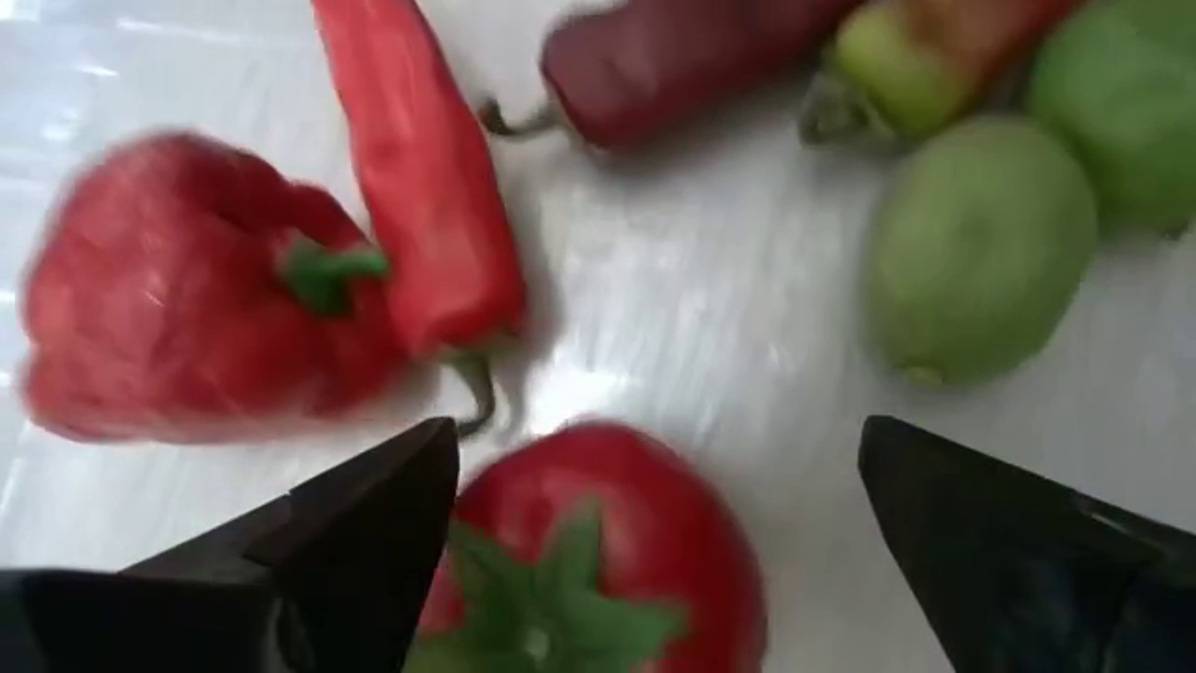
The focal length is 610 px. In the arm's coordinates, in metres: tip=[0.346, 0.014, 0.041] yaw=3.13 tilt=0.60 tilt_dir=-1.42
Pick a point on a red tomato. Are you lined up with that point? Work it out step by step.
Red tomato: pixel (587, 559)
Where the gripper would land if lowered straight down: (660, 449)
Error right in the picture: about -0.012 m
Error up in the picture: about -0.019 m
Picture right, in the arm's axes = (cos(yaw), sin(yaw)) = (cos(3.13), sin(3.13)) = (-1.000, 0.012)
Picture up, in the arm's axes = (-sin(yaw), cos(yaw)) = (-0.012, -1.000)
Move = error right * picture right + error up * picture up = -0.012 * (-1.000, 0.012) + (-0.019) * (-0.012, -1.000) = (0.012, 0.019) m
New position = tip + move = (0.346, 0.014) + (0.012, 0.019) = (0.358, 0.033) m
Length of the move = sqrt(0.012^2 + 0.019^2) = 0.022 m
Lined up (within 0.02 m)? 0.022 >= 0.02, so no
